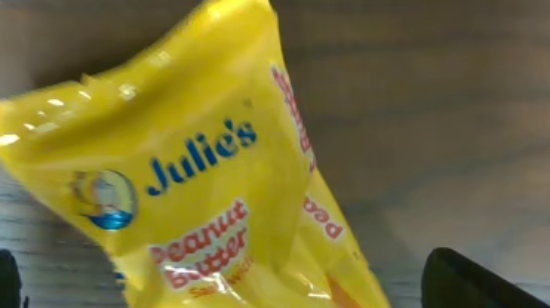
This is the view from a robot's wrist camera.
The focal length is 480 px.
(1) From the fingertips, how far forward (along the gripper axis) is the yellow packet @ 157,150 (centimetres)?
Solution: 0.7 centimetres
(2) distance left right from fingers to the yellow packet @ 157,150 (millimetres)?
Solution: Left 10 millimetres
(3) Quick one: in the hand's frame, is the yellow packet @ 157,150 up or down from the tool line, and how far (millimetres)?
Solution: Up 27 millimetres
